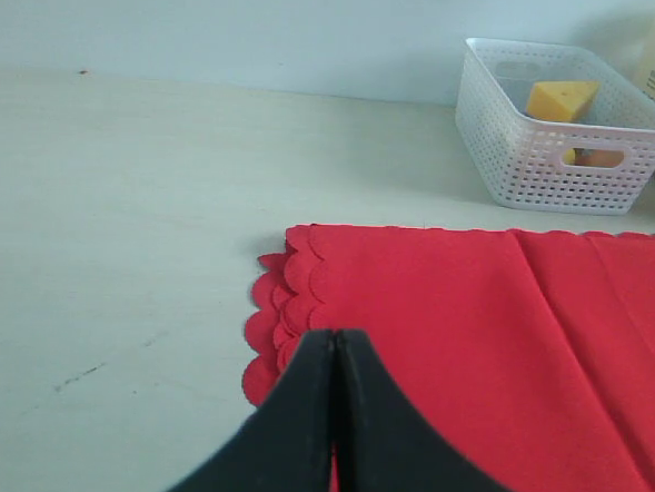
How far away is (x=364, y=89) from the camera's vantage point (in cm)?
65.5

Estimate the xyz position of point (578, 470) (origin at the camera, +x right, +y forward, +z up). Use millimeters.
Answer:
(130, 290, -116)

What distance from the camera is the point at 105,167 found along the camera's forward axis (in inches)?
19.14

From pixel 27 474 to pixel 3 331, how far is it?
0.330 feet

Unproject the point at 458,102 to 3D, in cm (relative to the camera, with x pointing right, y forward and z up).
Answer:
(15.0, 61.8, 16.3)

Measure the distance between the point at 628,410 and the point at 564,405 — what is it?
37mm

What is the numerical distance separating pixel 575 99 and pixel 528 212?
11.7 cm

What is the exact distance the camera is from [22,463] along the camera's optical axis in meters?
0.273

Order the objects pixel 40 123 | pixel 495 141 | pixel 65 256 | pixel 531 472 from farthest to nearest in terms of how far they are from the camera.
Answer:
pixel 40 123, pixel 495 141, pixel 65 256, pixel 531 472

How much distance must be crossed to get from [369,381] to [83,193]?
1.375ft

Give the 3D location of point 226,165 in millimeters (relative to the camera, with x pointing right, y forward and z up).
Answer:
(-95, 510, 75)

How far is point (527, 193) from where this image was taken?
0.487m

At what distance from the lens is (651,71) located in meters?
0.567

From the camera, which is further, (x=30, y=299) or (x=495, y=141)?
(x=495, y=141)

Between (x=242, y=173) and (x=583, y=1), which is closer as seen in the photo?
(x=242, y=173)

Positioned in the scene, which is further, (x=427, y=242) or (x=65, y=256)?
(x=427, y=242)

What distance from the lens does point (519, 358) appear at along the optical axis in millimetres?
346

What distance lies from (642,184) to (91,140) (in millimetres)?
505

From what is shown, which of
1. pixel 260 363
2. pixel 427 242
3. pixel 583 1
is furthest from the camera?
pixel 583 1

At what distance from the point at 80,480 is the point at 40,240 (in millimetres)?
196

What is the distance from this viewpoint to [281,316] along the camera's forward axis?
14.09 inches

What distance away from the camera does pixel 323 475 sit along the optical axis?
0.228 ft

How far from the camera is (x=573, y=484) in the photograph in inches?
11.21
